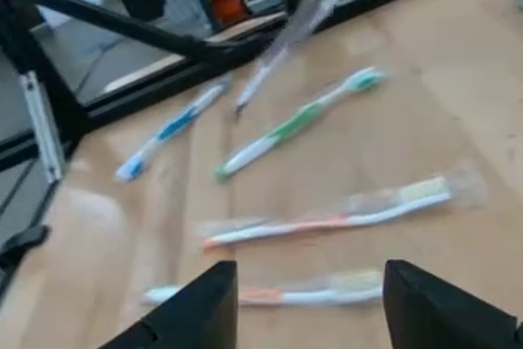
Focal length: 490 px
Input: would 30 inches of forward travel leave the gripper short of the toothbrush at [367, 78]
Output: No.
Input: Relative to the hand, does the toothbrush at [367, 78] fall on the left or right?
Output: Looks like right.
